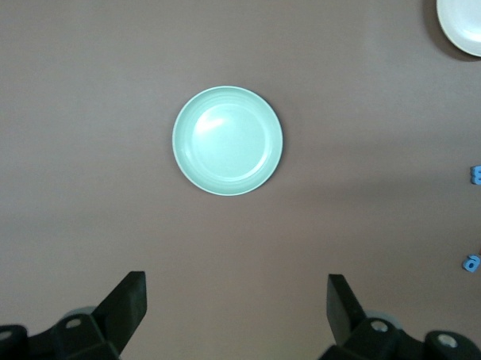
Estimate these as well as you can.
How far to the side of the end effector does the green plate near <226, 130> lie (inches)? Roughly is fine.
Roughly 2 in left.
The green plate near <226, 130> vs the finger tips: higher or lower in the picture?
In the picture, the green plate near <226, 130> appears higher than the finger tips.
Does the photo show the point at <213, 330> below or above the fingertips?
The point at <213, 330> appears below the fingertips in the photo.
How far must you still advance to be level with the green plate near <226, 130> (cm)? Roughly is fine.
I'd say 42 cm.
